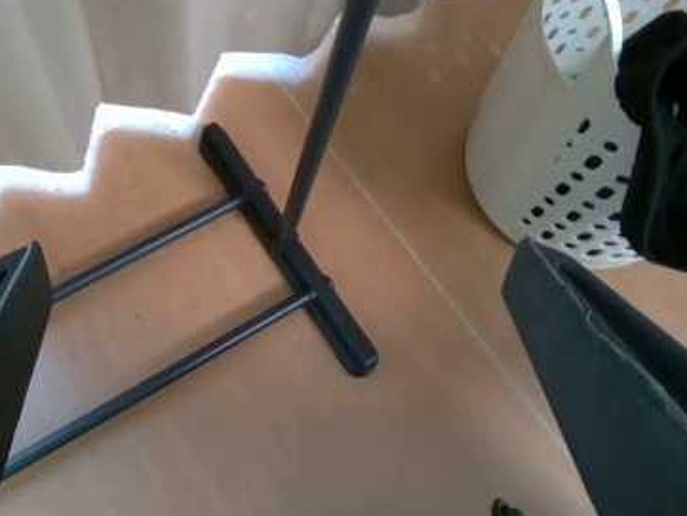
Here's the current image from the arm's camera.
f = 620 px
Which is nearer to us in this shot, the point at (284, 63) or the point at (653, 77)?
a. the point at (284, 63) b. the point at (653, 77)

b

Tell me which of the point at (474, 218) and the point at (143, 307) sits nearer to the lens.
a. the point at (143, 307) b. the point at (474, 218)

a

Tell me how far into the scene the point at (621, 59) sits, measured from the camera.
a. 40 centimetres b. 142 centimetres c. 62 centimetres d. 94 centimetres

c

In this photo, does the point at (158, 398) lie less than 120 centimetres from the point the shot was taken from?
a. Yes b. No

a

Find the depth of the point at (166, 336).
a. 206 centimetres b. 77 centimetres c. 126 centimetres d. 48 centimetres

b

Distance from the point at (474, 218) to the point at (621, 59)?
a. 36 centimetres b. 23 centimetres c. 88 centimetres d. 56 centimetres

a

